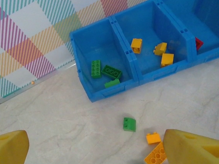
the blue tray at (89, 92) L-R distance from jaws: 14 millimetres left.
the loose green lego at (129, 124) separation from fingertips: 335 millimetres.
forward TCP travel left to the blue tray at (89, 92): 304 millimetres.
